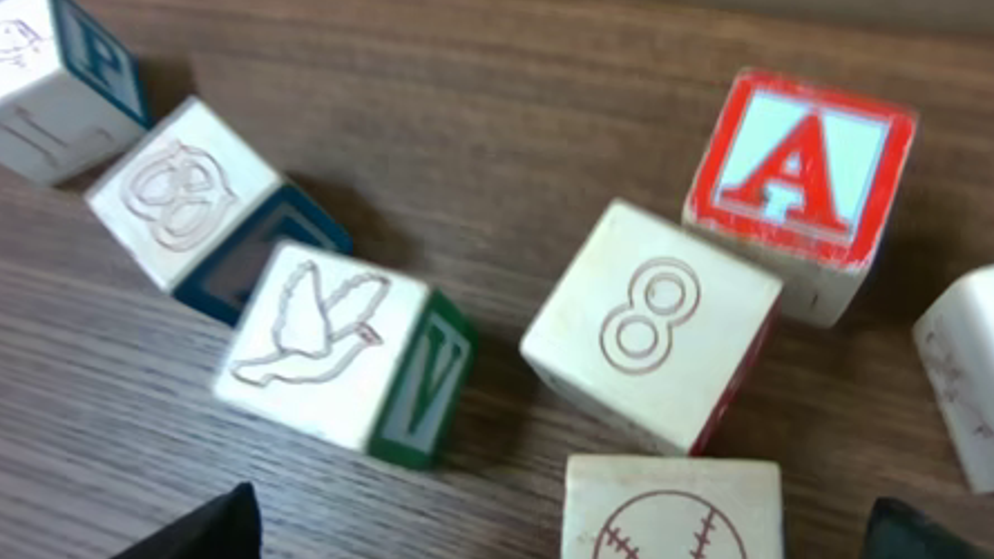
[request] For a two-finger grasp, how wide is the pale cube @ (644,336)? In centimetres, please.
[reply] 3.1 centimetres, roughly.
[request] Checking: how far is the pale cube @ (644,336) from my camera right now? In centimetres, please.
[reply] About 11.0 centimetres from the camera.
